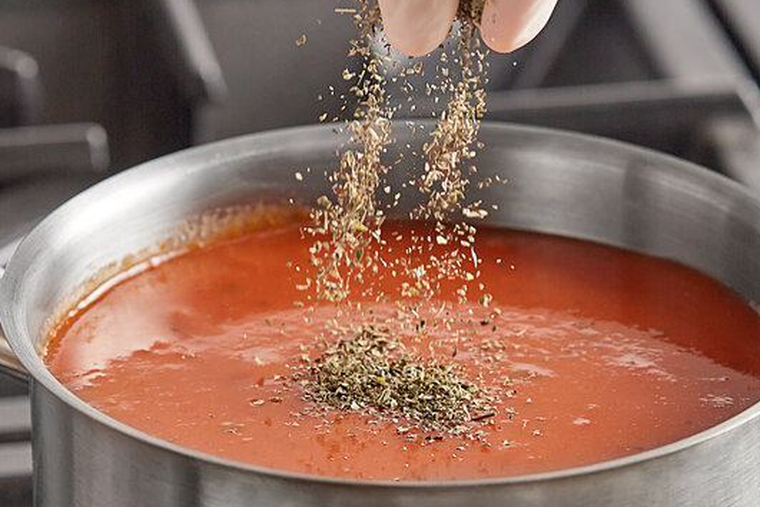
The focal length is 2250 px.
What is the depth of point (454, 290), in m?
0.582
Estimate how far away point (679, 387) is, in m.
0.531
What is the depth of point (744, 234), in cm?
55.1
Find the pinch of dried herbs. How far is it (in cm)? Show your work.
Pixel: (394, 383)
Endpoints: (309, 363), (494, 410)
Span in the image = √((494 − 309)² + (410 − 363)²) = 191 px
True span ≈ 4.4 cm
Distance from the camera = focal length × true span / span in the image = 2250 × 4.4 / 191 = 51.8 cm
